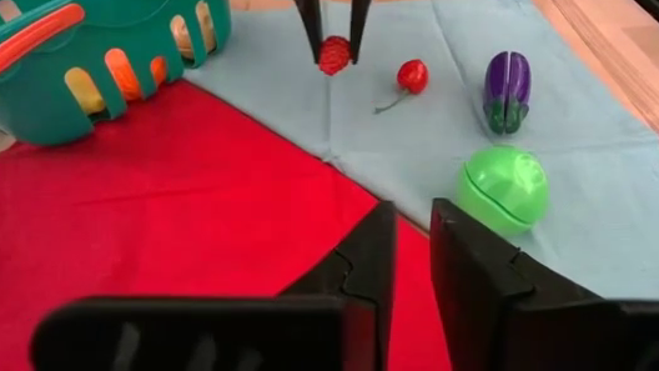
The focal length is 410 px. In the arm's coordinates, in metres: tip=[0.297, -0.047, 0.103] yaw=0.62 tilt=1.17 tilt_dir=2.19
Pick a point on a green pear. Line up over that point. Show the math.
Green pear: pixel (503, 186)
Going straight down, the gripper lands at: (398, 359)
Gap right in the picture ≈ 0.055 m
Gap up in the picture ≈ 0.072 m
Picture right, in the arm's axes = (cos(yaw), sin(yaw)) = (cos(0.62), sin(0.62)) = (0.814, 0.581)
Picture up, in the arm's axes = (-sin(yaw), cos(yaw)) = (-0.581, 0.814)
Move = gap right × picture right + gap up × picture up = 0.055 × (0.814, 0.581) + 0.072 × (-0.581, 0.814) = (0.003, 0.091) m
Goal = tip + move = (0.297, -0.047) + (0.003, 0.091) = (0.300, 0.044) m
Distance to move = √(0.003² + 0.091²) = 0.091 m
Lined up before the move (within 0.02 m)? 0.091 ≥ 0.02, so no
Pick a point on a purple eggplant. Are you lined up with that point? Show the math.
Purple eggplant: pixel (508, 90)
Going straight down, the gripper lands at: (398, 359)
Gap right in the picture ≈ 0.083 m
Gap up in the picture ≈ 0.169 m
Picture right, in the arm's axes = (cos(yaw), sin(yaw)) = (cos(0.62), sin(0.62)) = (0.814, 0.581)
Picture up, in the arm's axes = (-sin(yaw), cos(yaw)) = (-0.581, 0.814)
Move = gap right × picture right + gap up × picture up = 0.083 × (0.814, 0.581) + 0.169 × (-0.581, 0.814) = (-0.031, 0.186) m
Goal = tip + move = (0.297, -0.047) + (-0.031, 0.186) = (0.266, 0.139) m
Distance to move = √((-0.031)² + 0.186²) = 0.189 m
Lined up (within 0.02 m)? 0.189 ≥ 0.02, so no
